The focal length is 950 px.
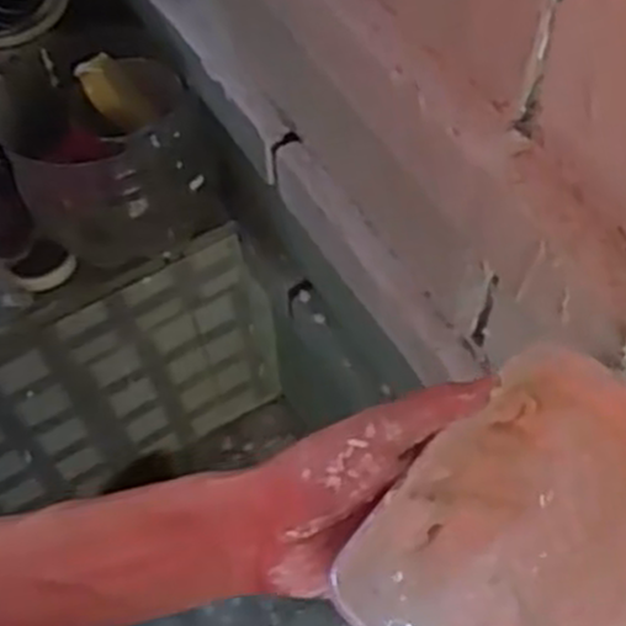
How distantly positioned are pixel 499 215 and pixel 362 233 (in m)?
0.318

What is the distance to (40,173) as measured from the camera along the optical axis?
1.080m

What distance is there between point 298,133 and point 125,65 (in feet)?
0.900

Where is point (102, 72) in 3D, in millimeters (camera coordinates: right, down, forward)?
(-244, -282, 1139)

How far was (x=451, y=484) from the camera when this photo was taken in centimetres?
42.8

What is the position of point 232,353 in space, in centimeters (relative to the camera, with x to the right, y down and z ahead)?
(-12.9, 6.5, 155.4)

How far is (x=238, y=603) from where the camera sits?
4.942 feet

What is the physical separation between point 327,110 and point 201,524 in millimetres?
659

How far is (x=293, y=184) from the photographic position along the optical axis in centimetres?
100.3

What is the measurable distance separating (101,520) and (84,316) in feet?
2.808

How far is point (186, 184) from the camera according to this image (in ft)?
3.758

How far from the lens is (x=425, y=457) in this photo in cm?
40.7

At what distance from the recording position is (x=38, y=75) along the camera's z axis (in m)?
1.176

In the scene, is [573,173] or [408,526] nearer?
[408,526]

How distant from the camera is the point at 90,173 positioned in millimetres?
1059

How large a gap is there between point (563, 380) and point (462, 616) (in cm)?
12.1

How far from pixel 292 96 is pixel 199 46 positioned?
157 mm

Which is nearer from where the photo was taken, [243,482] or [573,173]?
[243,482]

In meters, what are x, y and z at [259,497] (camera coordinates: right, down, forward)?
(-0.022, 0.076, 0.393)

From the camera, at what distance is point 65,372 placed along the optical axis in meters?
1.294
